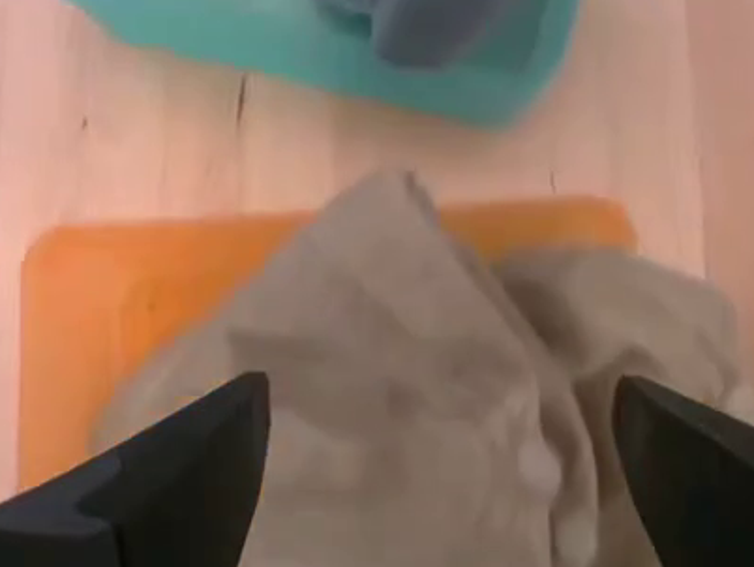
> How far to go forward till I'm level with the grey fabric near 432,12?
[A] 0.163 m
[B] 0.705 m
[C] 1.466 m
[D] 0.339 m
[A]
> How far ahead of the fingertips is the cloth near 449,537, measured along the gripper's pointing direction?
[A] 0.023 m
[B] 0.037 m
[B]
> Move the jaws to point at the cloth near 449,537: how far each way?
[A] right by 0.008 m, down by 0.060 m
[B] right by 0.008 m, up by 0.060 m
[A]
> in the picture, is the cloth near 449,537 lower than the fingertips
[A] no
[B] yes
[B]
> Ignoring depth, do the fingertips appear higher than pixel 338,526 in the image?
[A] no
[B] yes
[B]
